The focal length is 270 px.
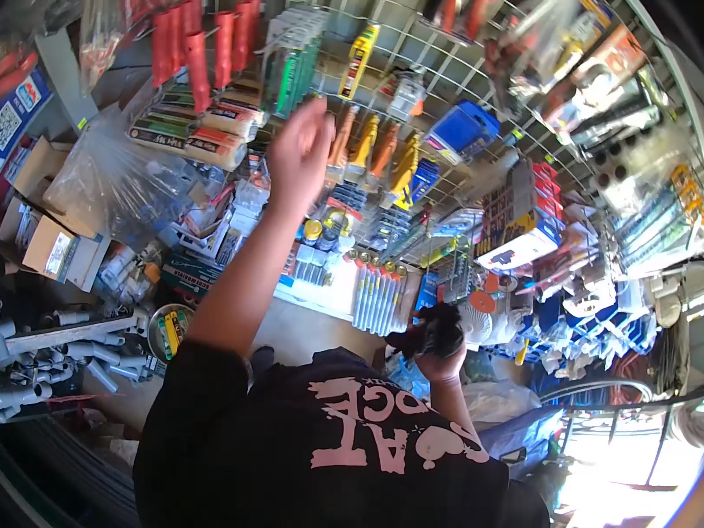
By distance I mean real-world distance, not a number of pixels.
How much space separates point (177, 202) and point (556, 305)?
1492mm

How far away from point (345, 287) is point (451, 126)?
84.9cm

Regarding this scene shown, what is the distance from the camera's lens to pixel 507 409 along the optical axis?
1178 millimetres

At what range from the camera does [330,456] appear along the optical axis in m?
0.201

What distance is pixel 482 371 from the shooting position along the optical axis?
60.10 inches

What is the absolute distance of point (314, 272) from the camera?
3.790 feet

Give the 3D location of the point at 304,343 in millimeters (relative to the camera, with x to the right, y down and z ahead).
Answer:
(-270, 458, 1506)

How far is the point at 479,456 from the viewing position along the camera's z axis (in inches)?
9.24

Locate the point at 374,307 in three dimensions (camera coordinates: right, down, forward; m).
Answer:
(0.101, 0.199, 1.222)

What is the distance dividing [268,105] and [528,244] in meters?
0.568

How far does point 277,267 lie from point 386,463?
0.277 meters

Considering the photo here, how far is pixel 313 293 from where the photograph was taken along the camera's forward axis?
47.35 inches

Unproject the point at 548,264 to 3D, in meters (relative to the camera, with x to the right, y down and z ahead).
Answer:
(0.496, 0.006, 0.550)

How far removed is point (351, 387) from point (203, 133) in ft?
1.649

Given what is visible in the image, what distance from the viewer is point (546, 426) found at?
1.102 m

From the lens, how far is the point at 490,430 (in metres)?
1.182

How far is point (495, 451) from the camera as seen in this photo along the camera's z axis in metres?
1.064
